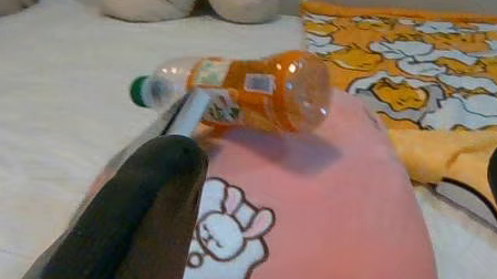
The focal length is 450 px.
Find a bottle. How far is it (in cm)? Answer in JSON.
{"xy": [280, 92], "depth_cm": 28.7}
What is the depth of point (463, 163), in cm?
49.6
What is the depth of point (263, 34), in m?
1.087
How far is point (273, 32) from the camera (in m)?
1.113
